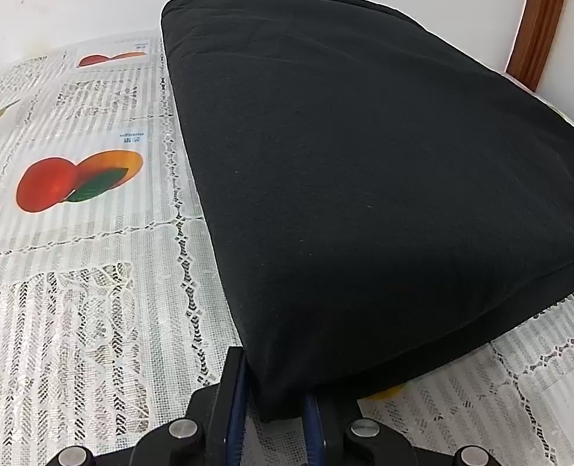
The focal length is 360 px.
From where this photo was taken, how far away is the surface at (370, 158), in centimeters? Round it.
I'd say 14 cm.

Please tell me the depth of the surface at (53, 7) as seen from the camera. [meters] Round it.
That's 0.33 m.

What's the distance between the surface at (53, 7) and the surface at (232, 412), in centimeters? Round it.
That's roughly 52 cm.

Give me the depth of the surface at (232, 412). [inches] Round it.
The depth is 3 in.

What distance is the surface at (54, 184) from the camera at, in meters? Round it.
I'd say 0.18 m.

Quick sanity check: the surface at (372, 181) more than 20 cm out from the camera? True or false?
false

